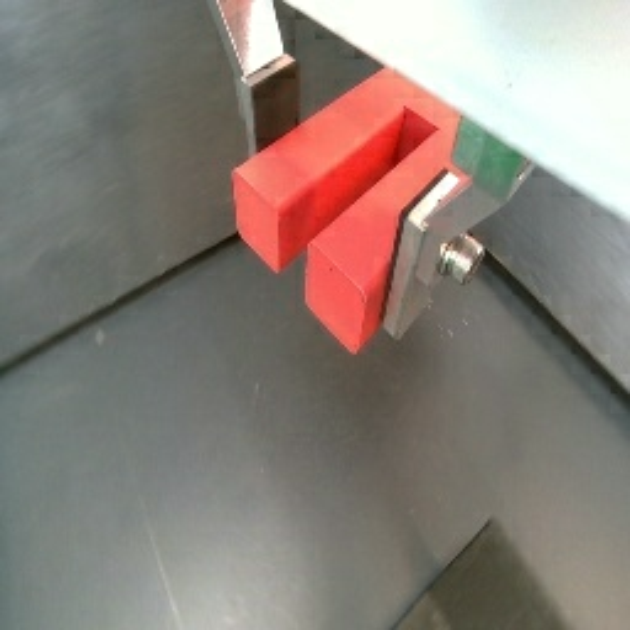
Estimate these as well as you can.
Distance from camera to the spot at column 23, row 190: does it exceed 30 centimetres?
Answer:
no
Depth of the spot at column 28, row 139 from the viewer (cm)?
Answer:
22.4 centimetres
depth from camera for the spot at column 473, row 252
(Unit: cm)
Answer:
10.9 centimetres
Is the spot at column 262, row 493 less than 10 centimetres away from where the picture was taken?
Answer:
no
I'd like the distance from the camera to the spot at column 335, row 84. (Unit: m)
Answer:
0.298 metres
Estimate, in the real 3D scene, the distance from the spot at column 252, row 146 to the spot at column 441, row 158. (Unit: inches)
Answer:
3.1 inches
